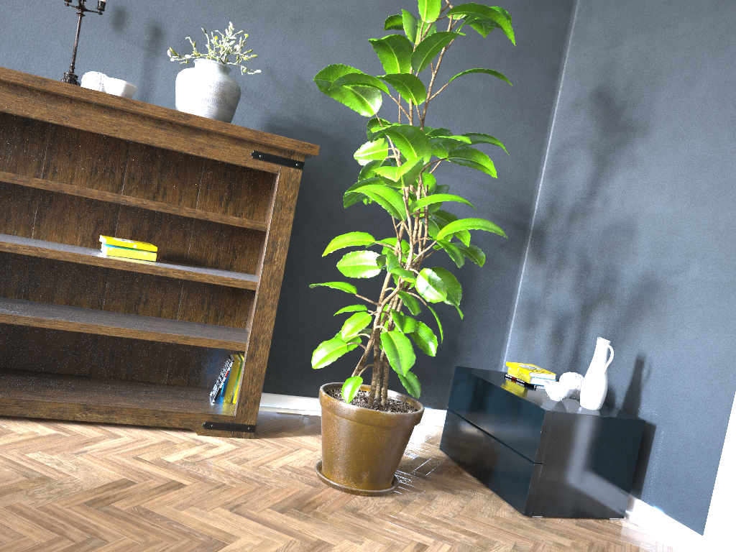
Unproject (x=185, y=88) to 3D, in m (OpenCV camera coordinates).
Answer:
(-0.67, -0.73, 2.35)

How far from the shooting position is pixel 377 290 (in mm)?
3080

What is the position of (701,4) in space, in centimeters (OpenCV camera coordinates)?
(132, -112, 252)

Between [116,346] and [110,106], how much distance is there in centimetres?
101

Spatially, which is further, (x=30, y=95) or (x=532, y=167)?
(x=532, y=167)

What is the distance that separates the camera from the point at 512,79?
320 centimetres

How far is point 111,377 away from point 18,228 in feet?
2.29

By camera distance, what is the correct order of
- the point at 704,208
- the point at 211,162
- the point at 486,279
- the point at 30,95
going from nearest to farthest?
the point at 30,95 → the point at 704,208 → the point at 211,162 → the point at 486,279

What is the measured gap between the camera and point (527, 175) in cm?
330

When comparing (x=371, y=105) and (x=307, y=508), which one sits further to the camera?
(x=371, y=105)

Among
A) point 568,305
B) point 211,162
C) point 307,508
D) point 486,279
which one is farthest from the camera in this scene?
point 486,279

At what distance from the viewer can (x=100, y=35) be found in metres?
2.53

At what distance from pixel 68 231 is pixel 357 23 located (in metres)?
1.54

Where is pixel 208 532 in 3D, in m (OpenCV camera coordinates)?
(-0.42, 0.66, 1.69)

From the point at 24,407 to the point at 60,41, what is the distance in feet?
4.60

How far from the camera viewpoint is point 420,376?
3219 mm

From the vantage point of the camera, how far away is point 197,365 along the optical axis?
2776 mm

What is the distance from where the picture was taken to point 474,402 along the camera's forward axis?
262cm

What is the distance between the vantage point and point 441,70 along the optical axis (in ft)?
10.0

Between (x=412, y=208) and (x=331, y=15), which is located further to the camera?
(x=331, y=15)

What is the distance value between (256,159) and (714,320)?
175cm

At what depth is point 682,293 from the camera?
2.39 meters

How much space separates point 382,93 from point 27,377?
1.93 meters
